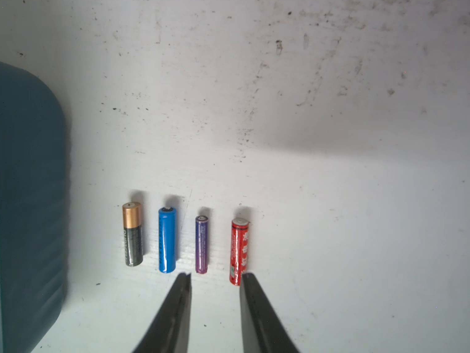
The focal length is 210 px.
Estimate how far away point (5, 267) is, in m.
0.119
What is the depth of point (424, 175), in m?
0.144
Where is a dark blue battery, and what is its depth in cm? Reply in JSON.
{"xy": [167, 212], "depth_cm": 16.0}
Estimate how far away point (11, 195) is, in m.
0.118
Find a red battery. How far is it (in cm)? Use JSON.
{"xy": [239, 234], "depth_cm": 15.4}
